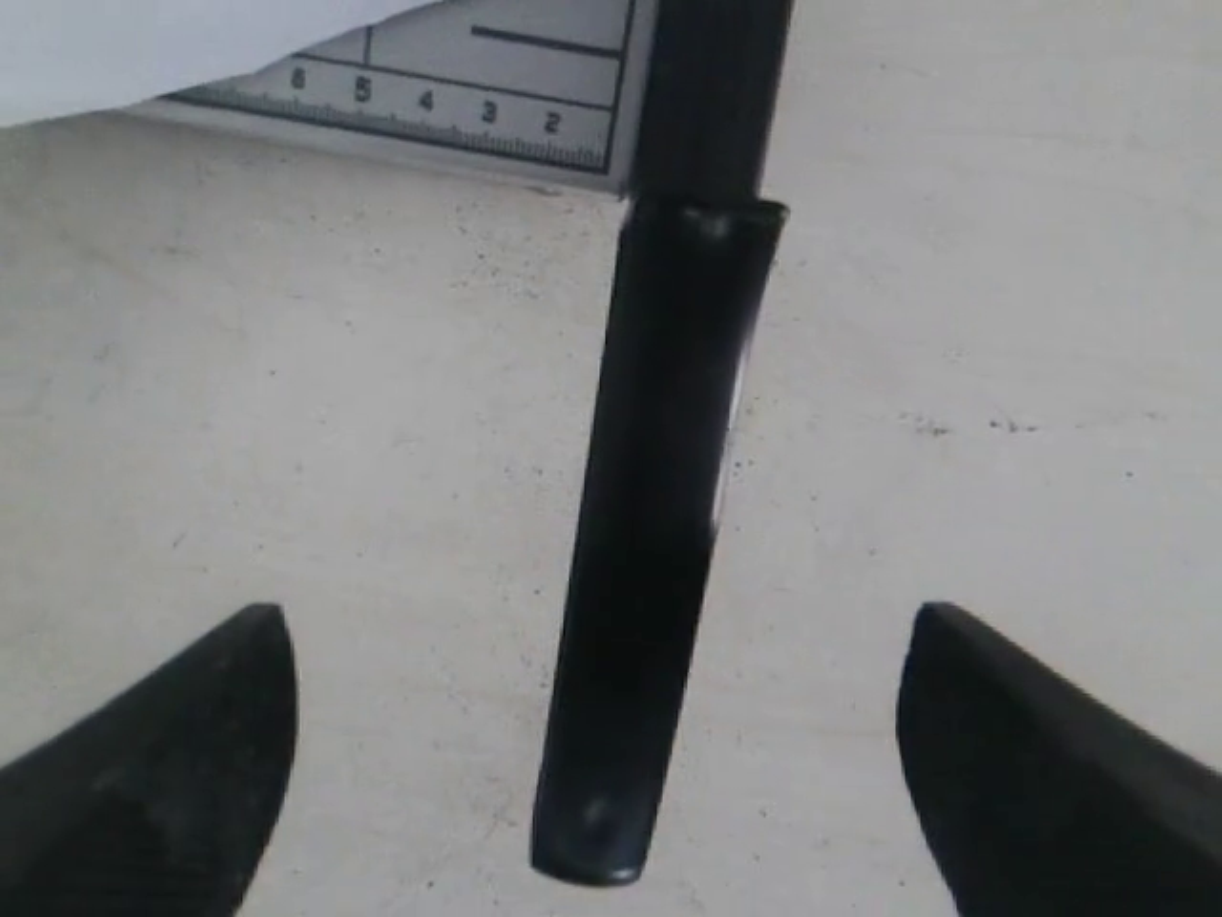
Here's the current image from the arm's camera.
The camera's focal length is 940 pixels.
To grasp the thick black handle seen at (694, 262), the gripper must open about 2 cm.
